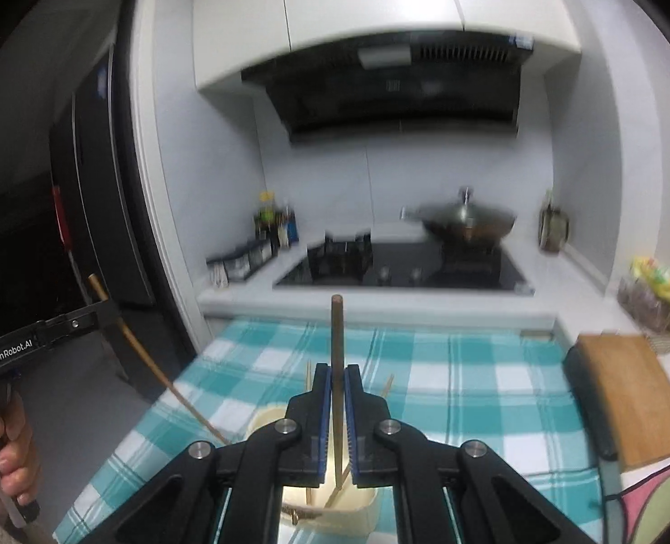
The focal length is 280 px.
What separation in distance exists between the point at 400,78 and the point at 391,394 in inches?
35.66

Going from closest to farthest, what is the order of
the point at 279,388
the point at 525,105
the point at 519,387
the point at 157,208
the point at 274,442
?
the point at 274,442, the point at 519,387, the point at 279,388, the point at 157,208, the point at 525,105

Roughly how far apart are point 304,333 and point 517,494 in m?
0.66

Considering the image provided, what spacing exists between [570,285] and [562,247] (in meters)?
0.29

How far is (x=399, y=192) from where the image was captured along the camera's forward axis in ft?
3.53

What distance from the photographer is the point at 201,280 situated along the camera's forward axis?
855 millimetres

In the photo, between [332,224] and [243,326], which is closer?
[243,326]

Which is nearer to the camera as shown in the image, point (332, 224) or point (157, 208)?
point (157, 208)

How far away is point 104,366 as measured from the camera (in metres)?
1.75

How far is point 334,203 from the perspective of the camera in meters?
1.18

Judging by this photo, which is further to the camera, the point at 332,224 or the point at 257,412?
the point at 332,224

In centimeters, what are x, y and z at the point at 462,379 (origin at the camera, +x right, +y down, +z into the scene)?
(24.3, 19.9, 45.8)

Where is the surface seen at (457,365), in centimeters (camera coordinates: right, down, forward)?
(24.5, 18.3, 49.6)

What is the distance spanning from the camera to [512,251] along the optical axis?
871 millimetres

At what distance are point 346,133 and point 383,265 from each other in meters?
0.54

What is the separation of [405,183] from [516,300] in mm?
653

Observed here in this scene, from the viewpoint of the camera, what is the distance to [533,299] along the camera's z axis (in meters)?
0.56

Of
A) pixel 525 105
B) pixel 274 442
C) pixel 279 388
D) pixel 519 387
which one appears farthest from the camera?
pixel 525 105

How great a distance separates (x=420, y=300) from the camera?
645mm

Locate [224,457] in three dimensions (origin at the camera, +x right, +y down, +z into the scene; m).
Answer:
(-0.031, 0.050, 0.059)

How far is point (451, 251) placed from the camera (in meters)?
0.79

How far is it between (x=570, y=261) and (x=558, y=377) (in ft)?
1.88

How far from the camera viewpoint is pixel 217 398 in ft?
1.62
